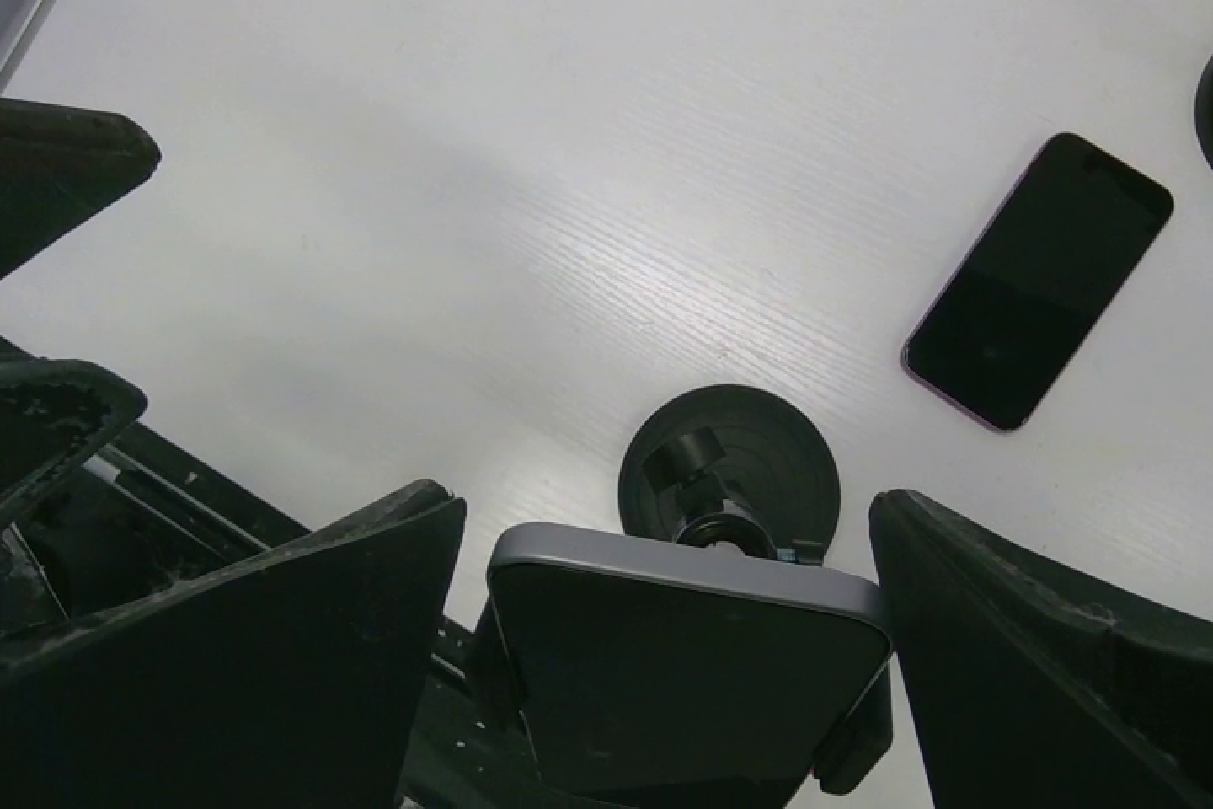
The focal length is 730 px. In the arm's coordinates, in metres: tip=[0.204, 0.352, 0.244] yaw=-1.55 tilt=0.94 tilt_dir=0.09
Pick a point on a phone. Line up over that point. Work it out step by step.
Phone: pixel (1080, 219)
Going straight down, the gripper lands at: (693, 474)
Gap right in the picture ≈ 0.185 m
Gap up in the picture ≈ 0.123 m
Picture right, in the arm's axes = (cos(yaw), sin(yaw)) = (cos(-1.55), sin(-1.55)) = (0.021, -1.000)
Picture up, in the arm's axes = (-sin(yaw), cos(yaw)) = (1.000, 0.021)
Move = gap right · picture right + gap up · picture up = 0.185 · (0.021, -1.000) + 0.123 · (1.000, 0.021) = (0.127, -0.182) m
New position = tip + move = (0.204, 0.352) + (0.127, -0.182) = (0.331, 0.170) m
Length of the move = √(0.127² + (-0.182)²) = 0.222 m
Lined up before moving (within 0.02 m)? 0.222 ≥ 0.02, so no
